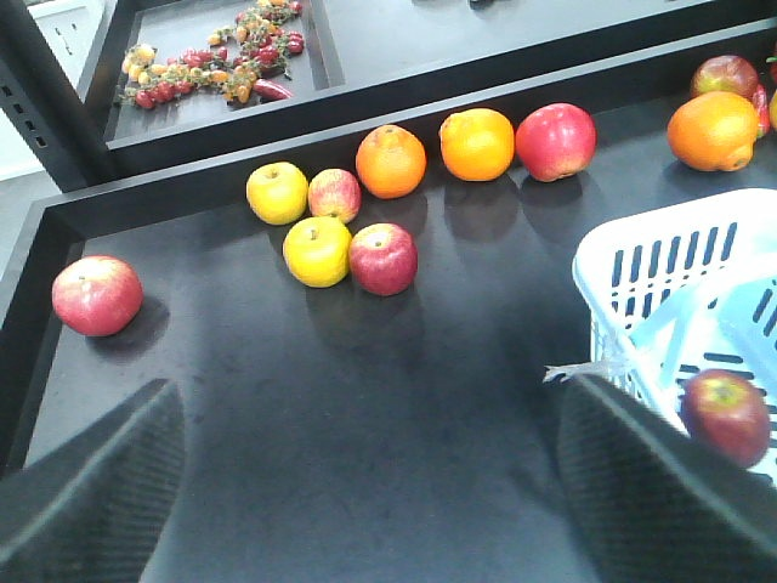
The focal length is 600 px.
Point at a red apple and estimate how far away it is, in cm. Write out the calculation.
Pixel: (98, 290)
Edges: (69, 266), (126, 323)
Size in the image = √((126 − 69)² + (323 − 266)²) = 81 px
True size ≈ 9.0 cm
Depth = focal length × true size / size in the image = 600 × 9.0 / 81 = 66.7 cm
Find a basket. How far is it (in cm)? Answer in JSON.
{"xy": [702, 254], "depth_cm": 52.0}
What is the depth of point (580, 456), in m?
0.110
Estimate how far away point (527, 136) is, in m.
0.725
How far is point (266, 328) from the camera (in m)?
0.676
